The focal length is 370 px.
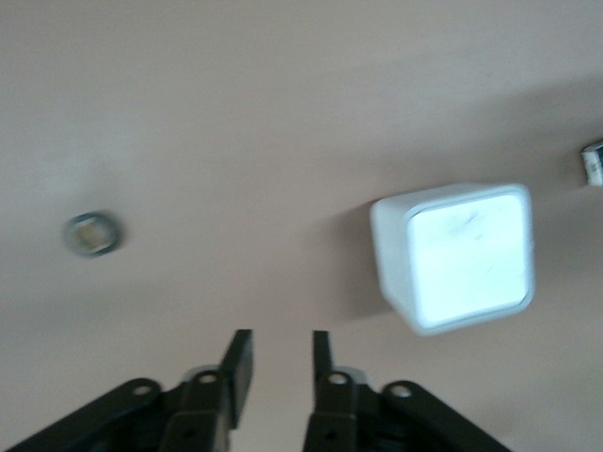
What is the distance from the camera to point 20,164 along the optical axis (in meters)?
0.42

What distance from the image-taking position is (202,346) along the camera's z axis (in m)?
0.49

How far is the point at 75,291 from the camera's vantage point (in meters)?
0.45

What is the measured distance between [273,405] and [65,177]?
0.41 m

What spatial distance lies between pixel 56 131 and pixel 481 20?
54.0cm

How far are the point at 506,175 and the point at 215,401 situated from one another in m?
0.53

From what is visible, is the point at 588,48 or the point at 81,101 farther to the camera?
the point at 588,48

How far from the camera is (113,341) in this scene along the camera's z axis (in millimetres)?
471

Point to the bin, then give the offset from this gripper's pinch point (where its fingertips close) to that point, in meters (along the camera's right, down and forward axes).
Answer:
[463, 257], offset (0.179, -0.033, 0.222)

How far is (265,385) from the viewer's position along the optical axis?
0.52 meters

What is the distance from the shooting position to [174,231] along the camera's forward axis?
45.7 centimetres

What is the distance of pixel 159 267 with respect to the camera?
0.46 metres

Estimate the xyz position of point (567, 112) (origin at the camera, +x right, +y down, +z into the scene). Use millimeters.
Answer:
(368, -165, 506)

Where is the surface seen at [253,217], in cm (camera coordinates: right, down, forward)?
(-6.5, -1.5, 46.9)

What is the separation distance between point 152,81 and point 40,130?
139 mm

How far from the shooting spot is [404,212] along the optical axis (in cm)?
37.9

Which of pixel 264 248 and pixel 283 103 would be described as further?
pixel 264 248

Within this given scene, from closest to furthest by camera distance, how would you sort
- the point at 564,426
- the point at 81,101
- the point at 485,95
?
the point at 81,101 < the point at 485,95 < the point at 564,426
